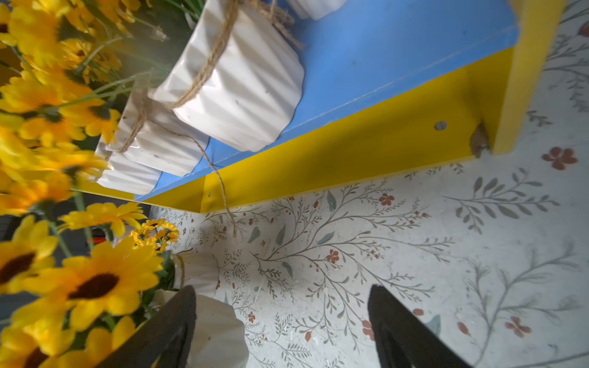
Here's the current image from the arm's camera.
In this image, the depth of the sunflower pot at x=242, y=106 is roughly 134 millimeters.
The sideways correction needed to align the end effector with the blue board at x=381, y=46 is 59 millimeters to the right.
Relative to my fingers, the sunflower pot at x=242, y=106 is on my left.
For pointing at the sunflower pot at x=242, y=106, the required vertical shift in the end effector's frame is up.
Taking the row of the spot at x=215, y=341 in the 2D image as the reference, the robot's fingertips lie above it.
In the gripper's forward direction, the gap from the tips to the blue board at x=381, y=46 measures 89 millimeters.
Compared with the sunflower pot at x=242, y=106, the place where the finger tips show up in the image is lower.
